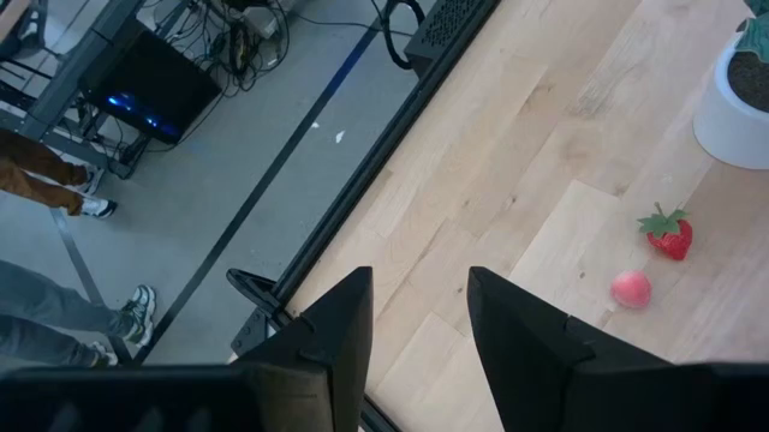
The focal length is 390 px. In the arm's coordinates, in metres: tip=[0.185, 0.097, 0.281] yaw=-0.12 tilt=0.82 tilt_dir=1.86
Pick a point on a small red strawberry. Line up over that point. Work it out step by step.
Small red strawberry: at (666, 228)
Where the gripper would land: (525, 351)
Offset right in the image ≈ 0.128 m
Offset up in the image ≈ 0.092 m
Image right, in the arm's axes = (cos(yaw), sin(yaw)) = (cos(-0.12), sin(-0.12)) = (0.993, -0.120)
Image up, in the arm's axes = (-sin(yaw), cos(yaw)) = (0.120, 0.993)
Move = offset right · image right + offset up · image up = 0.128 · (0.993, -0.120) + 0.092 · (0.120, 0.993) = (0.138, 0.076) m
New position = tip + move = (0.185, 0.097) + (0.138, 0.076) = (0.323, 0.173) m
Length of the move = √(0.138² + 0.076²) = 0.158 m
Lined up to begin with (within 0.02 m)? 0.158 ≥ 0.02, so no
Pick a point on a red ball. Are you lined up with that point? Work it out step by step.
Red ball: at (631, 287)
Where the gripper would land: (525, 351)
Offset right in the image ≈ 0.093 m
Offset up in the image ≈ 0.046 m
Image right, in the arm's axes = (cos(yaw), sin(yaw)) = (cos(-0.12), sin(-0.12)) = (0.993, -0.120)
Image up, in the arm's axes = (-sin(yaw), cos(yaw)) = (0.120, 0.993)
Move = offset right · image right + offset up · image up = 0.093 · (0.993, -0.120) + 0.046 · (0.120, 0.993) = (0.098, 0.035) m
New position = tip + move = (0.185, 0.097) + (0.098, 0.035) = (0.283, 0.132) m
Length of the move = √(0.098² + 0.035²) = 0.104 m
Lined up (within 0.02 m)? 0.104 ≥ 0.02, so no
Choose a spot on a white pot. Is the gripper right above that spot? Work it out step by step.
White pot: at (729, 124)
Where the gripper would land: (525, 351)
Offset right in the image ≈ 0.184 m
Offset up in the image ≈ 0.164 m
Image right, in the arm's axes = (cos(yaw), sin(yaw)) = (cos(-0.12), sin(-0.12)) = (0.993, -0.120)
Image up, in the arm's axes = (-sin(yaw), cos(yaw)) = (0.120, 0.993)
Move = offset right · image right + offset up · image up = 0.184 · (0.993, -0.120) + 0.164 · (0.120, 0.993) = (0.202, 0.141) m
New position = tip + move = (0.185, 0.097) + (0.202, 0.141) = (0.387, 0.238) m
Length of the move = √(0.202² + 0.141²) = 0.246 m
Lined up (within 0.02 m)? 0.246 ≥ 0.02, so no
